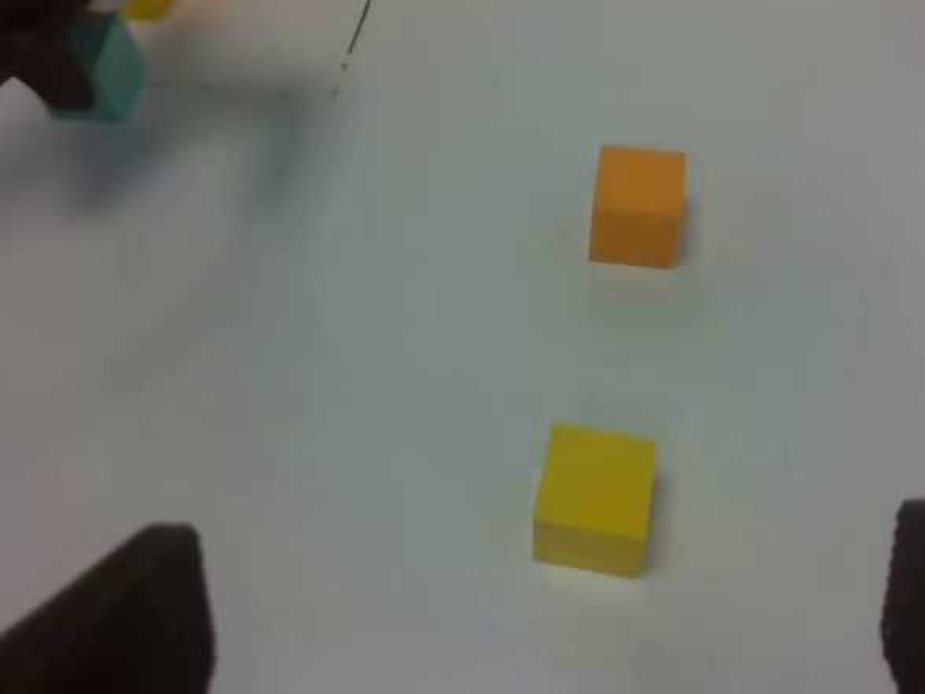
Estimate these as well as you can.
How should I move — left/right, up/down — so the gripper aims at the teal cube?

Needs 173 mm to the left and 19 mm up to point at the teal cube.

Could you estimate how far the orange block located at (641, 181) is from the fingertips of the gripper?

Close to 345 mm.

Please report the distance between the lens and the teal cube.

435 mm or so.

